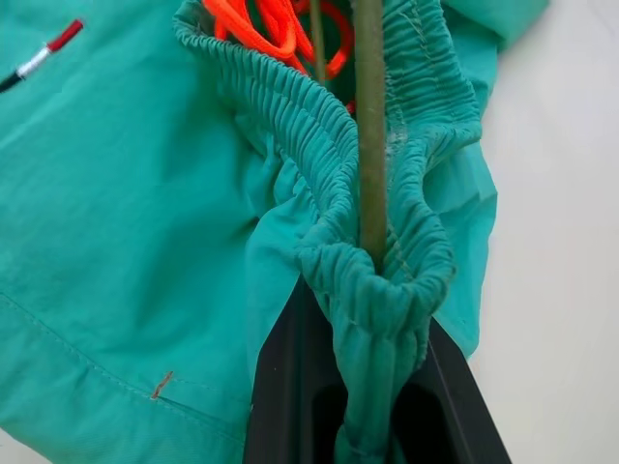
### Camera distance of the point at (397, 40) in inches?
4.1

### How far away from the viewer does the point at (251, 220) sit in inches?
4.8

### Is it more than 6 inches from the camera to the point at (126, 74)? True or false?
false

### Give me the depth of the point at (97, 201). Use inches.
4.6

### The point at (91, 129) — depth in inches?
4.8

### What's the range from the camera to the point at (193, 185) in inches?
4.7

### how far between the point at (397, 40) and the point at (251, 220)
Use inches.
2.6

### Say the depth of the point at (189, 226). Use inches.
4.6

